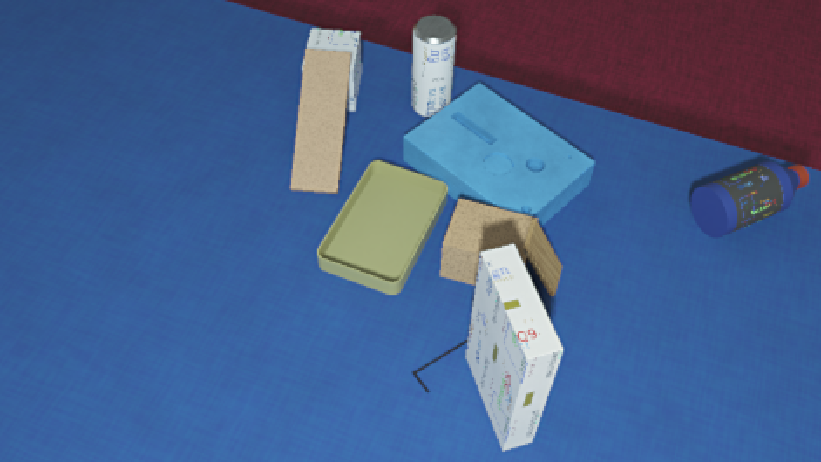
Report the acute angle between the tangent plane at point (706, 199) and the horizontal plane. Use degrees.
89
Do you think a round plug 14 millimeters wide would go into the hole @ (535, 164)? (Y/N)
Y.
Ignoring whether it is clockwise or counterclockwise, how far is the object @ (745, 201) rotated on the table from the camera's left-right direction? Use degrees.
25
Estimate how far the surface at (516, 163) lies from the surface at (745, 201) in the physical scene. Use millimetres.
277
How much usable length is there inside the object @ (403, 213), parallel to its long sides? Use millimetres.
160
